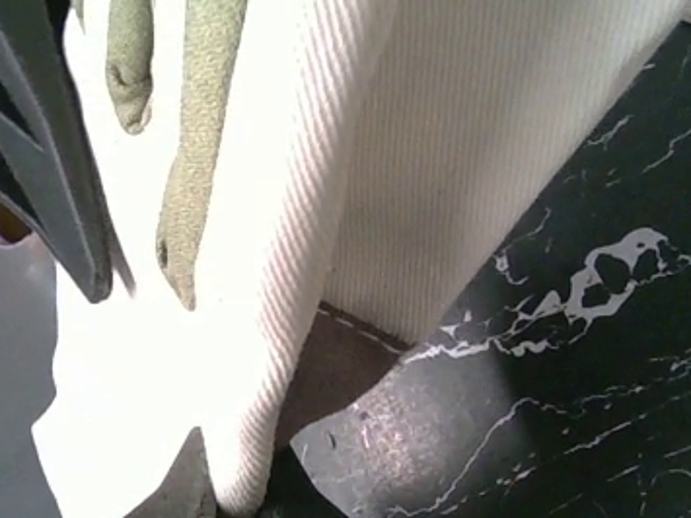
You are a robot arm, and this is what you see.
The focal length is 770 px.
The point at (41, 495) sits 417mm from the camera.
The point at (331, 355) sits 119mm from the camera.
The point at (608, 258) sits 303mm from the camera.
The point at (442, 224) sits 118mm from the camera.
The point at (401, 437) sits 319mm from the camera.
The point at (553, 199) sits 322mm from the camera.
